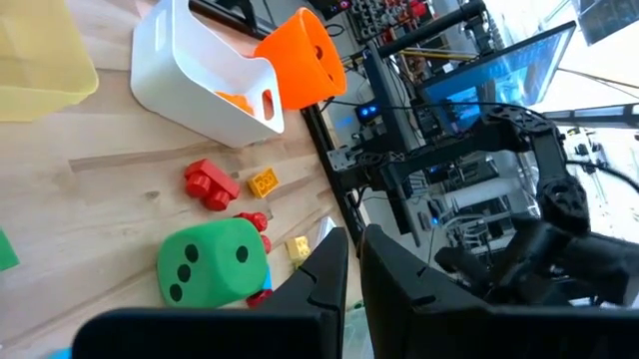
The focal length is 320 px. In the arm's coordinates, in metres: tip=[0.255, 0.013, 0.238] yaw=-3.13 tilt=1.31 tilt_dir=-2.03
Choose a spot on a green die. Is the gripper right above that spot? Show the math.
Green die: at (213, 261)
Spot straight below the gripper: (2, 339)
Error right in the image ≈ 0.090 m
Error up in the image ≈ 0.073 m
Image right, in the arm's axes = (cos(yaw), sin(yaw)) = (cos(-3.13), sin(-3.13)) = (-1.000, -0.012)
Image up, in the arm's axes = (-sin(yaw), cos(yaw)) = (0.012, -1.000)
Move = error right × image right + error up × image up = 0.090 × (-1.000, -0.012) + 0.073 × (0.012, -1.000) = (-0.089, -0.074) m
Goal = tip + move = (0.255, 0.013) + (-0.089, -0.074) = (0.166, -0.061) m
Distance to move = √((-0.089)² + (-0.074)²) = 0.116 m
Lined up (within 0.02 m)? 0.116 ≥ 0.02, so no
